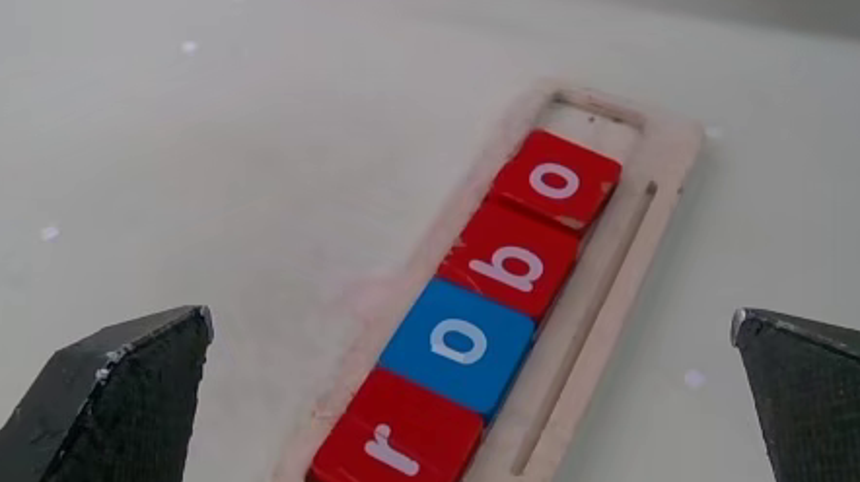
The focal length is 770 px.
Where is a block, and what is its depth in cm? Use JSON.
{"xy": [458, 343], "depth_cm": 19.6}
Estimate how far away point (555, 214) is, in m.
0.221
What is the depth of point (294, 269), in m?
0.219
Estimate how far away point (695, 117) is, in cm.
25.9
